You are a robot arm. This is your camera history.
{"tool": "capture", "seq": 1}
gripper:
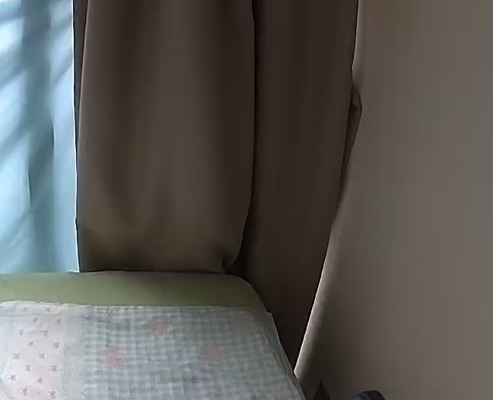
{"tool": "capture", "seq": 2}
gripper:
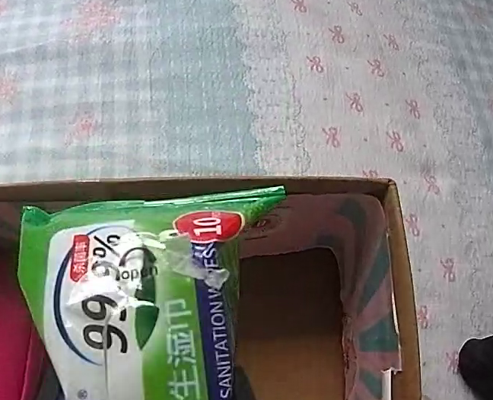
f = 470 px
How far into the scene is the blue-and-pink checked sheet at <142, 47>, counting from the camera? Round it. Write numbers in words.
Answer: thirty-three centimetres
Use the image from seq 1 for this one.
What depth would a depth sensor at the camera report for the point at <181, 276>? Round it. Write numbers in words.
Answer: one hundred centimetres
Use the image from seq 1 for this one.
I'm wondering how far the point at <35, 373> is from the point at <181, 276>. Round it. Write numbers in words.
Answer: forty centimetres
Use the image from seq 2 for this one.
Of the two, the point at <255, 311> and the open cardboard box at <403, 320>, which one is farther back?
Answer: the point at <255, 311>
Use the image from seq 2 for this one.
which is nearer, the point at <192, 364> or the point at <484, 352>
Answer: the point at <192, 364>
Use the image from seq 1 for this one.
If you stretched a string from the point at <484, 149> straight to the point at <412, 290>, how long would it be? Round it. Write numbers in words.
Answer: twenty-six centimetres
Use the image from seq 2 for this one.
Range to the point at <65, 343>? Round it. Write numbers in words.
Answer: ten centimetres
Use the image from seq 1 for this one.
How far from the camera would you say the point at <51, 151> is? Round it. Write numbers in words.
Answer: one hundred six centimetres
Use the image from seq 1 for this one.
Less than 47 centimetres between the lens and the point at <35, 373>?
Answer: no
